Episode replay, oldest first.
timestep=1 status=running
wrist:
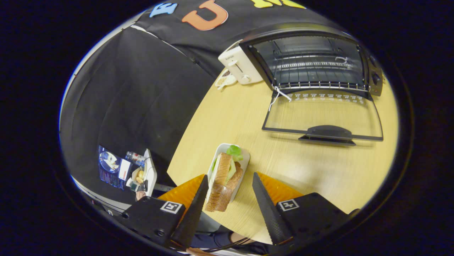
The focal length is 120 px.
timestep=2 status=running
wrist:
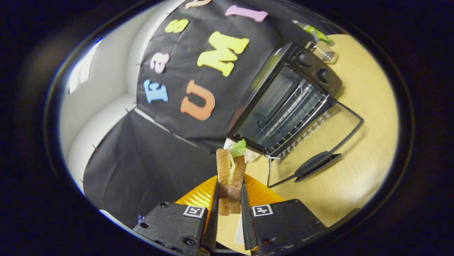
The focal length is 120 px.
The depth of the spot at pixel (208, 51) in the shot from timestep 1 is 20.4 in.
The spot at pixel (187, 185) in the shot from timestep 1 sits 4.4 in from the camera.
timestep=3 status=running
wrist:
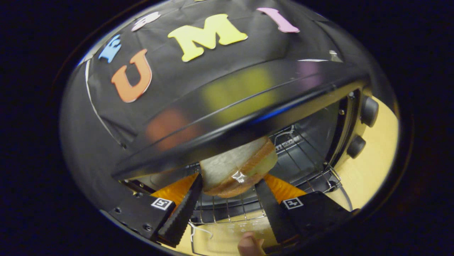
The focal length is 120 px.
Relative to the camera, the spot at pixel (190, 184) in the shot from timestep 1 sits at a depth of 4.5 in.
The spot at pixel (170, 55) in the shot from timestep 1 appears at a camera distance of 22.6 in.
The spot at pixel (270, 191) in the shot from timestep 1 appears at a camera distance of 3.5 in.
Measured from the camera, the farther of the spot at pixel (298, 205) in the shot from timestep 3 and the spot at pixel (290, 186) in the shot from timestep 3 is the spot at pixel (290, 186) in the shot from timestep 3.
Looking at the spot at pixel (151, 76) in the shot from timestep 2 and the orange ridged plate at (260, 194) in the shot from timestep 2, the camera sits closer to the orange ridged plate at (260, 194) in the shot from timestep 2.
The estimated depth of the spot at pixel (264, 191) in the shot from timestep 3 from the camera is 4.2 in.
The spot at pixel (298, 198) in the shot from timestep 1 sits 2.6 in from the camera.
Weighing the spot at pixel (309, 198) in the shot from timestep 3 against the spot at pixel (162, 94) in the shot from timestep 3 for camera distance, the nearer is the spot at pixel (309, 198) in the shot from timestep 3.
